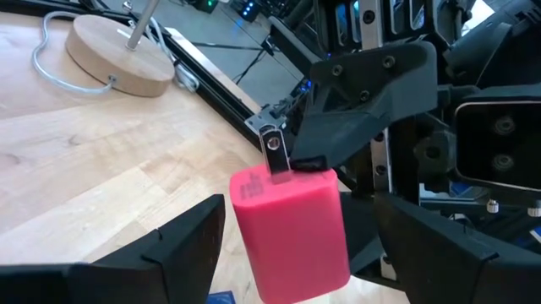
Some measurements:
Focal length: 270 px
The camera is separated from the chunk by 8.4 centimeters.
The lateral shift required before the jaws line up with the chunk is 0.4 centimeters left.
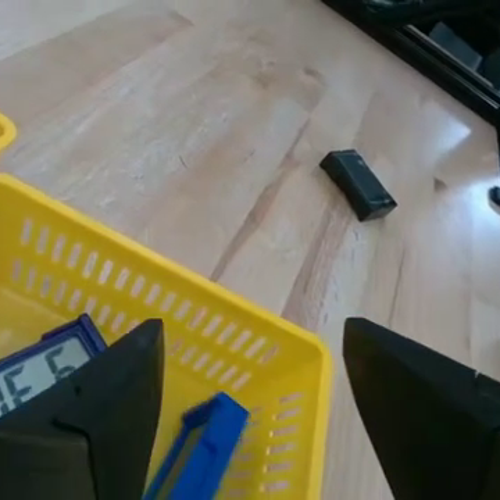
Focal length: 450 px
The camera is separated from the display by 17.1 centimeters.
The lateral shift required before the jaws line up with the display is 8.3 centimeters left.
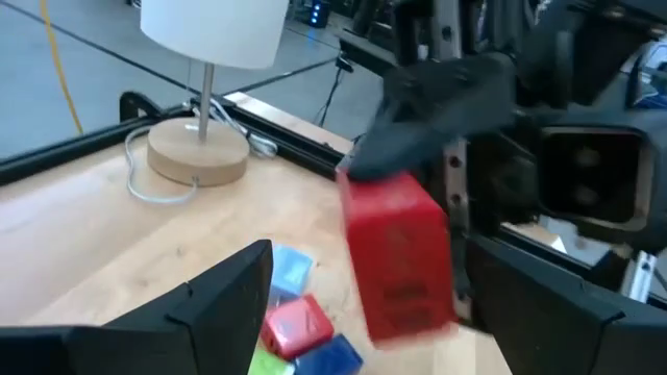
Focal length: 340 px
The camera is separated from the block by 9.6 centimeters.
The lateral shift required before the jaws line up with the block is 0.8 centimeters right.
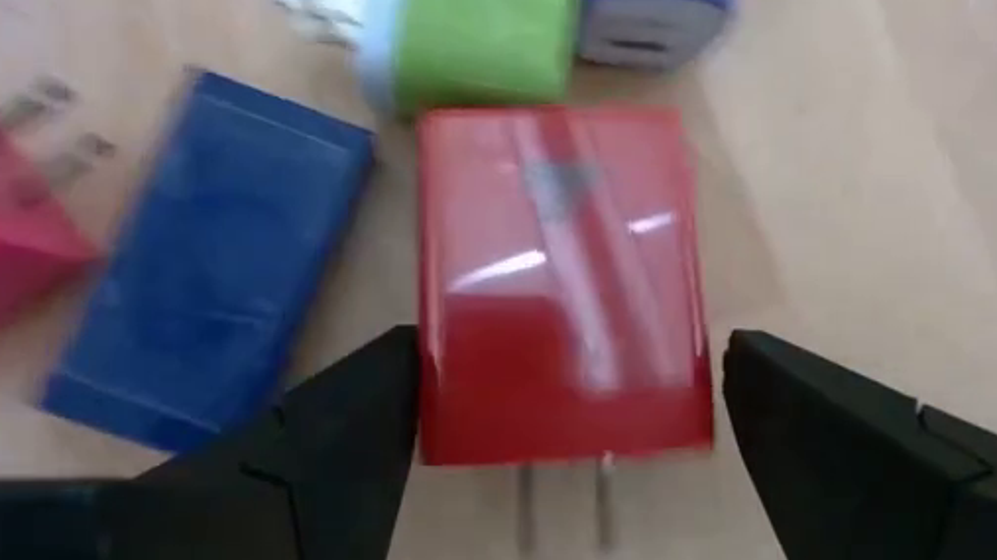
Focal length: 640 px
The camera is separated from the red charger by 9.3 centimeters.
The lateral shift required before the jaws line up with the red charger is 0.3 centimeters left.
